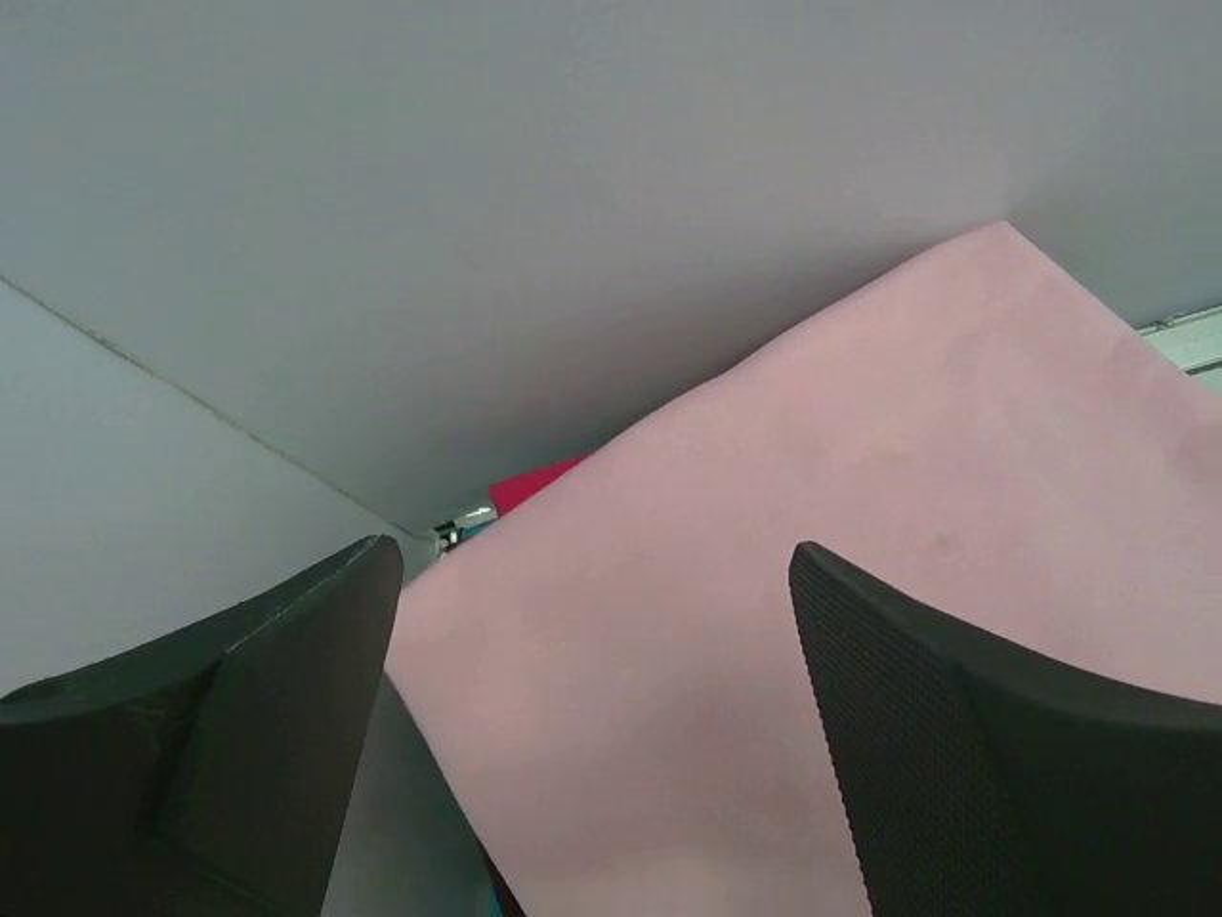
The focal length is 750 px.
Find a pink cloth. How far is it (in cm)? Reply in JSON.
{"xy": [965, 428], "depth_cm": 23.4}
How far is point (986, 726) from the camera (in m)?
0.07
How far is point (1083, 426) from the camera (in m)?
0.23
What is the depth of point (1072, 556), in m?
0.21
